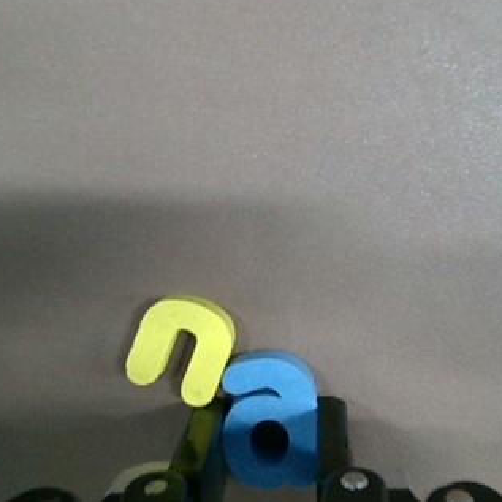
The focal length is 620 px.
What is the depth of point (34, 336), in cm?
15.9
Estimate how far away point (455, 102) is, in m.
0.155
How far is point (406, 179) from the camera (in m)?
0.156
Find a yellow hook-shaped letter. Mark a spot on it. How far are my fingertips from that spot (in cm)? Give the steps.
Where the fingertips would meet: at (270, 431), depth ≈ 16.4 cm
Yellow hook-shaped letter: at (174, 315), depth ≈ 15.0 cm
Forward = object depth - fingertip depth = 15.0 - 16.4 = -1.4 cm
Right of the fingertips ≈ -2.2 cm
Down from the fingertips ≈ -3.3 cm
Total distance = √(forward² + right² + down²) = √((-1.4)² + (-2.2)² + (-3.3)²) = 4.2 cm
